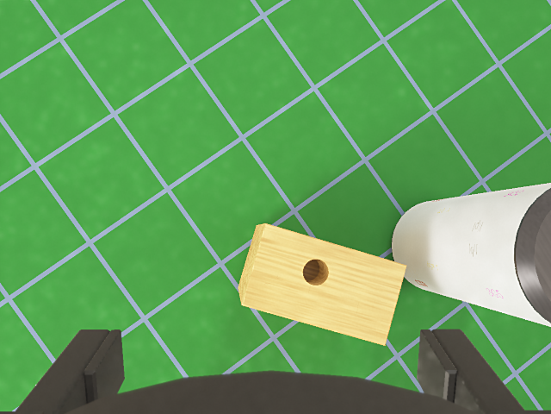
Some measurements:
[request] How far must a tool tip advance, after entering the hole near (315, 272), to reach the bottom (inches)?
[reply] 0.9 inches
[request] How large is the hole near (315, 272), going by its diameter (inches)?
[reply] 0.5 inches
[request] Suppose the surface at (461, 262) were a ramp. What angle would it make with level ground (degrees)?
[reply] 90 degrees
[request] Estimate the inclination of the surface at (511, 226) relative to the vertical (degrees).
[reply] 0 degrees
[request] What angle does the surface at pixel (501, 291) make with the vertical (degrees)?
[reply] 0 degrees
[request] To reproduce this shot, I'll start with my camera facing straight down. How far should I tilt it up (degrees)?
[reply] 6 degrees
